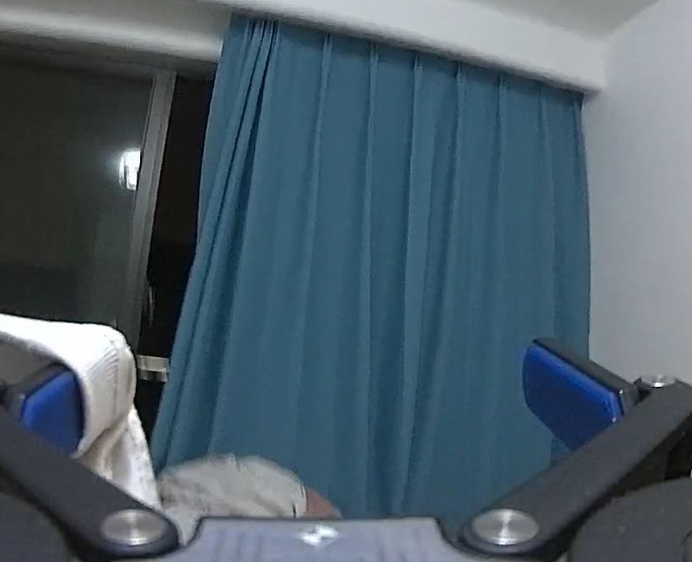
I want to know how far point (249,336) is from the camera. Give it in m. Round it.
1.79 m
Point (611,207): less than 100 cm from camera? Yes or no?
No
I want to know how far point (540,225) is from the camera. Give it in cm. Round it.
209 cm
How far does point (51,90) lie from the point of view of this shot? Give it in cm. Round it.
185 cm
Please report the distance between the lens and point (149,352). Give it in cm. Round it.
188 cm
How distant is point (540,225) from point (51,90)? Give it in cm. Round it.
170 cm
